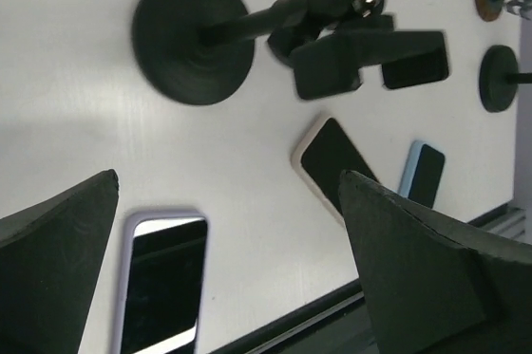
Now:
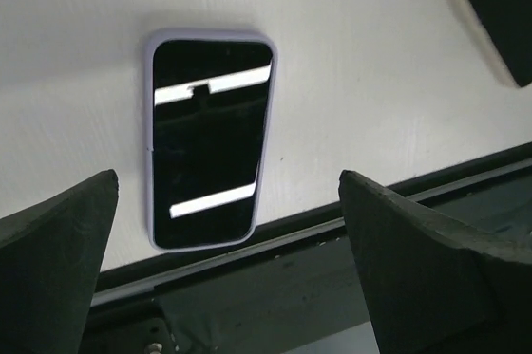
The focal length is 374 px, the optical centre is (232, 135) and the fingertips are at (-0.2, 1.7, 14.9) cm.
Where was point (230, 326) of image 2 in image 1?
out of view
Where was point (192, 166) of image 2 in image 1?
[152, 310]
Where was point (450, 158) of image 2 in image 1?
[327, 287]
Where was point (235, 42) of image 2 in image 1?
[185, 221]
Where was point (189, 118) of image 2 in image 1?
[153, 270]
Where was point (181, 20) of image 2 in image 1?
[150, 205]
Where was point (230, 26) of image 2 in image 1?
[180, 208]
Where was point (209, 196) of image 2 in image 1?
[162, 341]
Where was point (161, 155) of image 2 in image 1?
[132, 303]
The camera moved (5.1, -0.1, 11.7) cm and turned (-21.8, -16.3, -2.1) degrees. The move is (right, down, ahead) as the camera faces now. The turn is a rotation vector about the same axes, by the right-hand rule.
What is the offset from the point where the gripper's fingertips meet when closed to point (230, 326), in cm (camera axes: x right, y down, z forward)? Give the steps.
In image 1: out of view, so can't triangulate
Depth ≈ 32.6 cm
Right of the camera ≈ -0.2 cm
Down from the camera ≈ 16.8 cm
From the fingertips = (right, down, depth) - fingertips = (-0.2, 16.8, 32.6) - (-0.2, 1.7, 14.9) = (0.0, 15.1, 17.7) cm
If I closed now, would that point be between the fingertips? no
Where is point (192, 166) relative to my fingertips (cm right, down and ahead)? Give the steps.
In image 1: (152, 310)
Lens distortion: small
Corrected for the turn = (152, 310) rotated by (21.8, 16.3, 2.1) degrees = (260, 153)
Shift in x = 260 - 192 = 68 px
Pixels from centre = 260 - 232 = 28 px
Depth = (focal length * move right - pixels from centre * move ahead) / shift = (374 * 5.1 - 28 * 11.7) / 68 = (1907.4 - 327.6) / 68 = 1579.8 / 68 = 23.2 cm
Right of the camera = (x - centre x) * depth / focal length = (192 - 232) * 23.2 / 374 = -2.5 cm
Down from the camera = (y - centre y) * depth / focal length = (166 - 135) * 23.2 / 374 = 1.9 cm
From the fingertips = (right, down, depth) - fingertips = (-2.5, 1.9, 23.2) - (-0.2, 1.7, 14.9) = (-2.3, 0.2, 8.3) cm
If I closed now, would that point be between the fingertips? no
